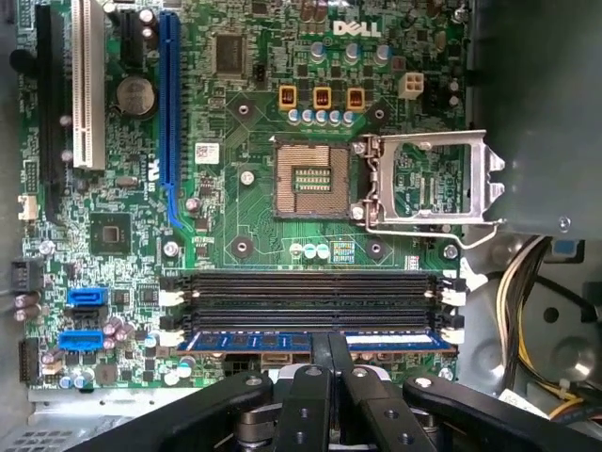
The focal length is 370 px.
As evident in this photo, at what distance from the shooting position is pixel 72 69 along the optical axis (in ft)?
0.628

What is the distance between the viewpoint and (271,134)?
8.02 inches

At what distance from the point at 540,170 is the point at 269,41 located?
14.9 cm

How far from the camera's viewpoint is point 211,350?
18.0cm

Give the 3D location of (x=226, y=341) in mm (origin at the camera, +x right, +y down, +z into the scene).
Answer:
(-38, 56, 188)

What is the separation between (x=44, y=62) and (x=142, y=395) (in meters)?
0.190

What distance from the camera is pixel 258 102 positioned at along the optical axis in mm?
202

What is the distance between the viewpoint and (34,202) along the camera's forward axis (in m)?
0.198

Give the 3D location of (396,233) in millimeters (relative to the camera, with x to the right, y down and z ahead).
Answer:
(51, 1, 200)

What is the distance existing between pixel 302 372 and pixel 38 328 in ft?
0.556

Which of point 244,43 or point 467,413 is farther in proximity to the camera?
point 244,43

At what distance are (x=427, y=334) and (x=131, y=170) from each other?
0.599 feet

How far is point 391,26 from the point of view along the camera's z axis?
204mm

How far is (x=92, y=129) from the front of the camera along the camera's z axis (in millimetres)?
185

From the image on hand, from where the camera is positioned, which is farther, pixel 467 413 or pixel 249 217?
pixel 249 217

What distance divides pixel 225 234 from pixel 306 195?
1.95 inches

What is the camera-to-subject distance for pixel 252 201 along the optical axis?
0.205 m

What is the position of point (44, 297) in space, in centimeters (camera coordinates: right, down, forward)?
(-14.1, 3.7, 20.2)

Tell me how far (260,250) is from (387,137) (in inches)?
3.60

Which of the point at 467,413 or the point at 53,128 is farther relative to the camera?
the point at 53,128

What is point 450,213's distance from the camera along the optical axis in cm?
19.1
